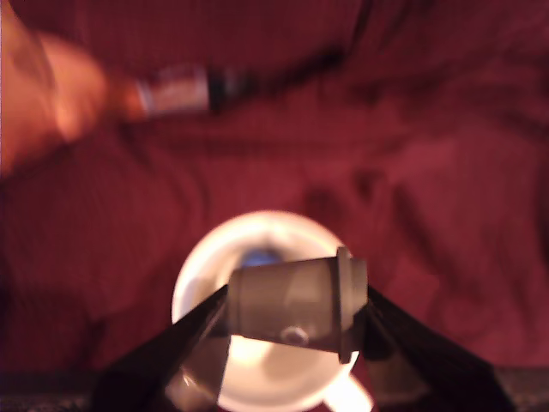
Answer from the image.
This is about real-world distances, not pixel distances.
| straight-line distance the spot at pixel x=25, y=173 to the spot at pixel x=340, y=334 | 21.5 cm. |
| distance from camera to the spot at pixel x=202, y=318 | 10.2 cm. |
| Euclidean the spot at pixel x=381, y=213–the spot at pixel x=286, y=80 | 10.9 cm. |
